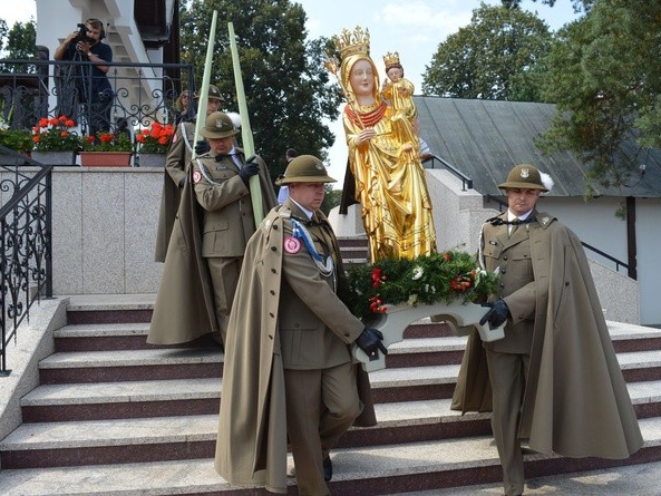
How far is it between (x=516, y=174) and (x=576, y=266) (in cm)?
75

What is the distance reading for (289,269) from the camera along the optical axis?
401 centimetres

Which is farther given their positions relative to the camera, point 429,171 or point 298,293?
point 429,171

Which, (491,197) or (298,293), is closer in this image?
(298,293)

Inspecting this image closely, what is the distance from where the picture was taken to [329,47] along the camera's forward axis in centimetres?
3089

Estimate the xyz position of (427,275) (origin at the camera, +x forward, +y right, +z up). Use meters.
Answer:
(4.34, 0.62, -0.18)

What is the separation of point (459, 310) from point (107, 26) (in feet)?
42.8

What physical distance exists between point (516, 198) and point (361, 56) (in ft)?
11.8

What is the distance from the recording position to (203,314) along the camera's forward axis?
585 cm

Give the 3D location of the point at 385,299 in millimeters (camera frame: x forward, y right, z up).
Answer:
(4299, 343, -322)

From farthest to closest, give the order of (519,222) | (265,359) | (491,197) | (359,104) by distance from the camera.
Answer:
(491,197)
(359,104)
(519,222)
(265,359)

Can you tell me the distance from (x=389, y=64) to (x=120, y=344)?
4528mm

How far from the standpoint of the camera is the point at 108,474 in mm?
4551

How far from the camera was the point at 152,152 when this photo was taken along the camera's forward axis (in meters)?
8.86

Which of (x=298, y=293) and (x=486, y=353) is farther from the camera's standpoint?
(x=486, y=353)

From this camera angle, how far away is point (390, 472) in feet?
15.1

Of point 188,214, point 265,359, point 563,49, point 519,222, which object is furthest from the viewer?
point 563,49

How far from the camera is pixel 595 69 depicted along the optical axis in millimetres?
12270

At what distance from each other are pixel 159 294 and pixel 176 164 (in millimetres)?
1252

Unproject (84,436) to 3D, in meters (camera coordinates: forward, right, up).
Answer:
(4.80, -1.73, -1.32)

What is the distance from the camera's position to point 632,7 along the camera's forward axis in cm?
1090

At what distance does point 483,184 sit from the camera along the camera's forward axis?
16.4 metres

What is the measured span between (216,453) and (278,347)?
0.79m
